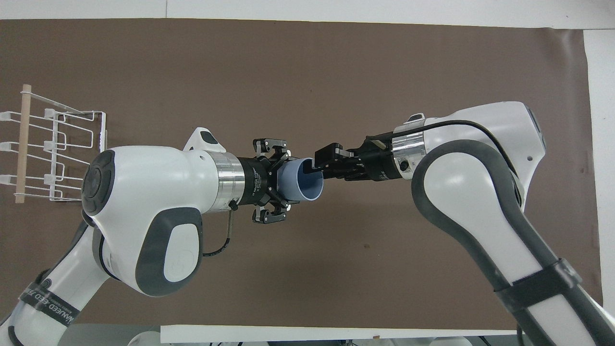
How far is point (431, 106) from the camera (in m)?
0.874
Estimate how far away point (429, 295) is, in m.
0.824
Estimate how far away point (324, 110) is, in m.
0.872
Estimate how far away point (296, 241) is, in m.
0.840
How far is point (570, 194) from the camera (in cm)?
84.8
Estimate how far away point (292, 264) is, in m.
0.837
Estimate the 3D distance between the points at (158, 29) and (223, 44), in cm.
18.1
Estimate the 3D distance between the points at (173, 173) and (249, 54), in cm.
60.1
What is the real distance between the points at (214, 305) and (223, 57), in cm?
64.4
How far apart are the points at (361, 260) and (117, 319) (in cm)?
62.4
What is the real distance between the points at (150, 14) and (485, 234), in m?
0.957
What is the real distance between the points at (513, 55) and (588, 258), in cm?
56.3
